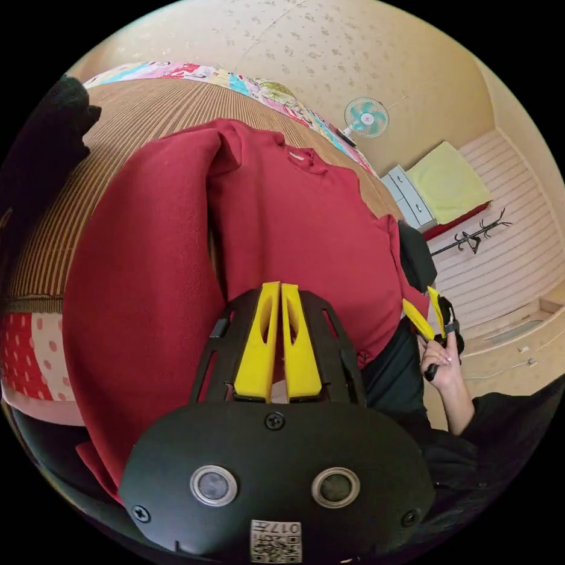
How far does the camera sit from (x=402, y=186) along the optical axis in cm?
221.5

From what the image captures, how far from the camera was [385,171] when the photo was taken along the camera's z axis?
2.424 meters

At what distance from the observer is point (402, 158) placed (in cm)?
206.6

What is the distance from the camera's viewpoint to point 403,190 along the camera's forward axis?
2208 mm

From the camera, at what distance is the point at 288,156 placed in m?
0.426
